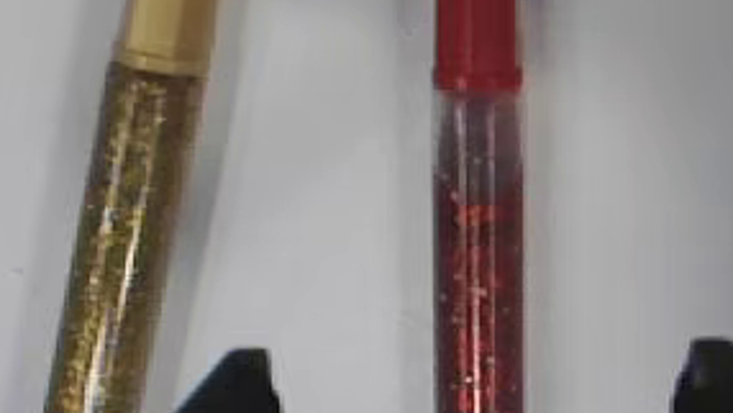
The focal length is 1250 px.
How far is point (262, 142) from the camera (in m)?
0.20
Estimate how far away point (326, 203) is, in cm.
20.1
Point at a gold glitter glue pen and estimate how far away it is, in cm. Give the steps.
Pixel: (162, 50)
Edge pixels: (86, 198), (174, 215)
Size in the image = √((174 - 86)² + (215 - 198)²) = 90 px
True size ≈ 1.3 cm
Depth = focal length × true size / size in the image = 1250 × 1.3 / 90 = 18.1 cm
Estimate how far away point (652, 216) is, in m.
0.20
